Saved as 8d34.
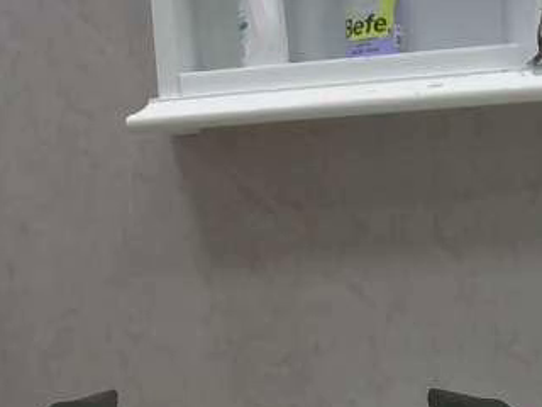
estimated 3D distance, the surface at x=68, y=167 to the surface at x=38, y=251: 0.090m
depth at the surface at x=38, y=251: 0.645m
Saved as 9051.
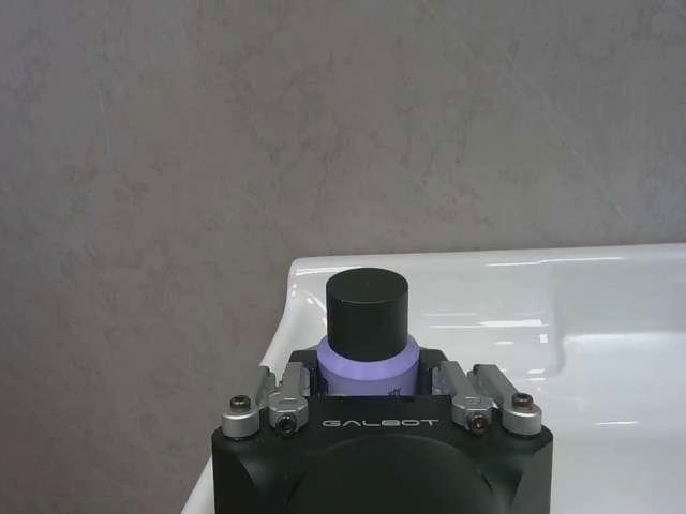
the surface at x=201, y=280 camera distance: 0.406m
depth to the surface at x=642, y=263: 0.321m
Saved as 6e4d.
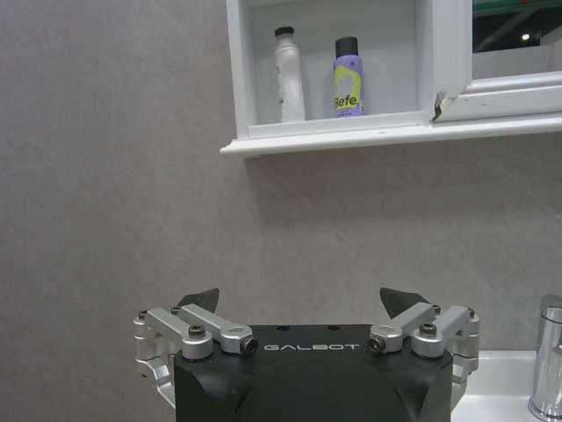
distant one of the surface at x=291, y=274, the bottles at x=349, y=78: the surface at x=291, y=274
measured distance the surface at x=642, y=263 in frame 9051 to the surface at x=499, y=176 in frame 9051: 0.127m
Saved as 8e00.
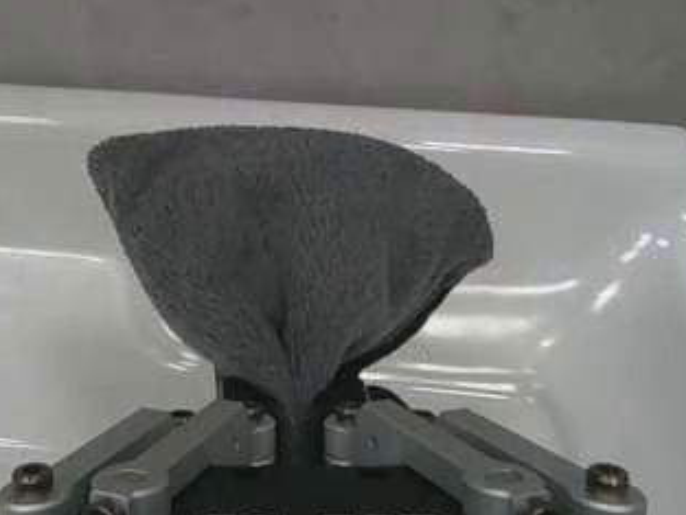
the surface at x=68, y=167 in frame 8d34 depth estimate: 0.637m
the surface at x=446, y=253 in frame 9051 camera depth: 0.355m
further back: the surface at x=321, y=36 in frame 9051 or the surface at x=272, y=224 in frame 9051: the surface at x=272, y=224 in frame 9051
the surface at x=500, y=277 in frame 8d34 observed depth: 0.603m
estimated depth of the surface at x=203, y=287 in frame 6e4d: 0.666m
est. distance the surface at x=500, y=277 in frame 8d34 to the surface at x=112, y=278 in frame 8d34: 0.362m
